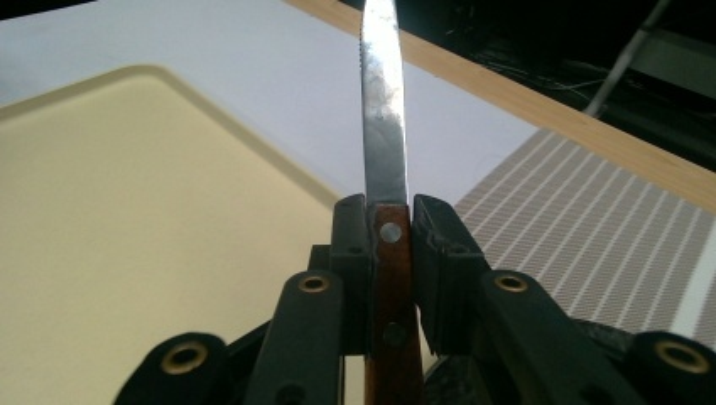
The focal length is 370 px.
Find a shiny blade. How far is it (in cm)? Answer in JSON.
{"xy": [380, 61], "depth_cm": 11.3}
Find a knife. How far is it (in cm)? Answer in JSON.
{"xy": [394, 367], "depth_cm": 8.1}
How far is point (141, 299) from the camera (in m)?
0.21
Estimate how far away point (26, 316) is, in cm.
20.1
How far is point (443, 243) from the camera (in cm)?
7.9
